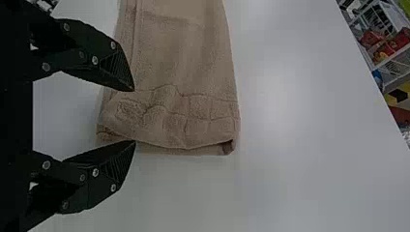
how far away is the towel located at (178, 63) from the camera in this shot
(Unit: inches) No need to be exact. Around 11 in
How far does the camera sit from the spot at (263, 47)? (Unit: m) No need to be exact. Around 0.38 m
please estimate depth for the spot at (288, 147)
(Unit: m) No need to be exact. Around 0.29 m
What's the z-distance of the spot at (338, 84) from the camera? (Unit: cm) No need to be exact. Around 40 cm
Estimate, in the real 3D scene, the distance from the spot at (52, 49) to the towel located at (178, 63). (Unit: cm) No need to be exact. Around 16 cm
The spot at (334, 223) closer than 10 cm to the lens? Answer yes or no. No
